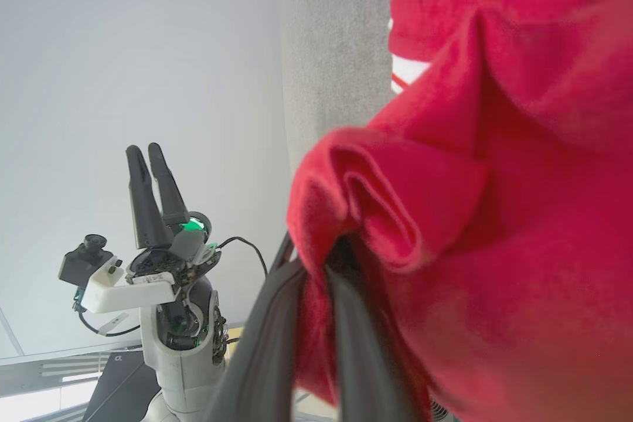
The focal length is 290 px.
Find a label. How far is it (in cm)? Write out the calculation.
Location: (164, 276)
Endpoints: (132, 277), (173, 278)
Apparent size = sqrt((173 - 132)**2 + (278 - 277)**2) = 41 px
Real size ~ 3.2 cm
Depth = focal length * real size / apparent size = 290 * 3.2 / 41 = 22.6 cm
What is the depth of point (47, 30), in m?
0.547
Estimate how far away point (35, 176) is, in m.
0.622
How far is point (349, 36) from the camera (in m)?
0.223
